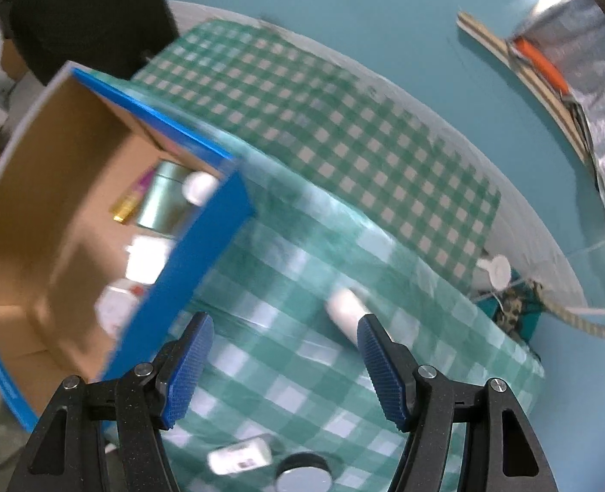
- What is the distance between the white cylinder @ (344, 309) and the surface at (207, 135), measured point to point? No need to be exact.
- Roughly 22 centimeters in a straight line.
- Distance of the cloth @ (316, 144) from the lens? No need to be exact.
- Maybe 61 centimeters.
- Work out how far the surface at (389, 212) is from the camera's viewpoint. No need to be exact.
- The depth is 61 centimeters.
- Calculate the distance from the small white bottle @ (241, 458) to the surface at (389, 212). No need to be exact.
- Approximately 58 centimeters.
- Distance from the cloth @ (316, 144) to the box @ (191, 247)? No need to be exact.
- It comes to 52 centimeters.
